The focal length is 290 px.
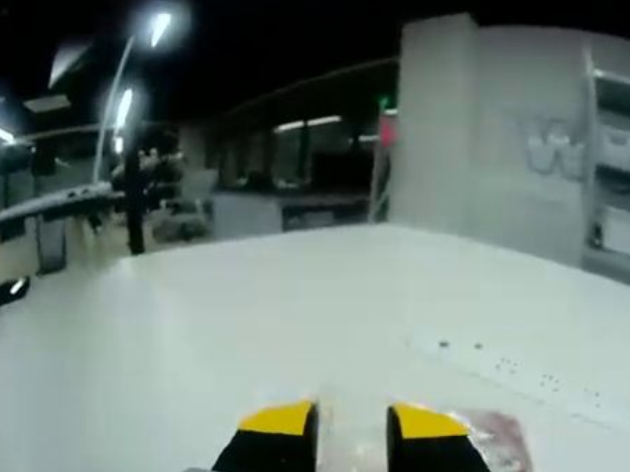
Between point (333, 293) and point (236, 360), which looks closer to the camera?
point (236, 360)

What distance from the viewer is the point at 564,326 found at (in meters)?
0.26

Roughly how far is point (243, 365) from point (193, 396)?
5.4 centimetres

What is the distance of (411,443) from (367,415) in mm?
115

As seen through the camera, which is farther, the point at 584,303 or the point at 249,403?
the point at 584,303

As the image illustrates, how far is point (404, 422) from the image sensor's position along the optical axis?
79mm

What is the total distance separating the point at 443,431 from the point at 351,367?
0.525 feet

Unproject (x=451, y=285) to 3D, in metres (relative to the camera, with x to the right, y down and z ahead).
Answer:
(0.211, 0.074, 0.410)

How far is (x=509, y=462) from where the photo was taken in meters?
0.10

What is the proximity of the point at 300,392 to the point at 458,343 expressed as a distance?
16.5 cm

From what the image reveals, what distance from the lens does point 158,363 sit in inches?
8.37

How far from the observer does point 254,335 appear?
27.2 cm

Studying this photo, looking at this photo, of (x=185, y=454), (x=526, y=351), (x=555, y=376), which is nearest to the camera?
(x=185, y=454)

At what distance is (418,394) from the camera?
184 mm

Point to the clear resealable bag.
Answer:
[491, 443]

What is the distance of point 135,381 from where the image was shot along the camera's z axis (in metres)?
0.18

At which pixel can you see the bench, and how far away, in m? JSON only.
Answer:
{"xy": [228, 326], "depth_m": 0.285}

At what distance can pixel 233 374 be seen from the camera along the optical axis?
0.21 m

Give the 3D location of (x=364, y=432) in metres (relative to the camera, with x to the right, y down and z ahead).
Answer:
(0.029, 0.123, 0.151)
